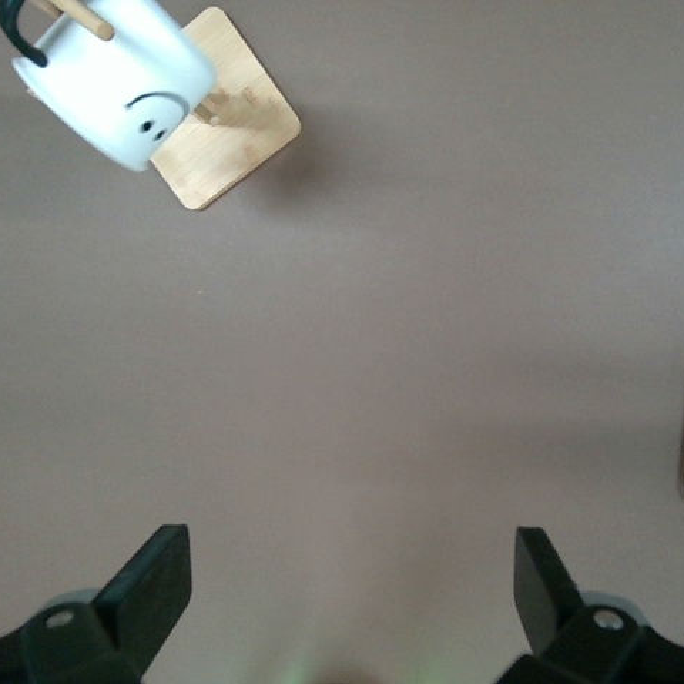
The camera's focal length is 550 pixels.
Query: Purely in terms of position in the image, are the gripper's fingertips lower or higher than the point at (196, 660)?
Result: Higher.
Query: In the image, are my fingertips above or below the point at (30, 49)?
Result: Below.
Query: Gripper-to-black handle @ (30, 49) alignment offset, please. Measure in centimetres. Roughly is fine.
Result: Left by 19 centimeters, up by 22 centimeters.
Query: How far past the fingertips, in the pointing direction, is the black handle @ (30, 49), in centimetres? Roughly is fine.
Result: 16 centimeters.
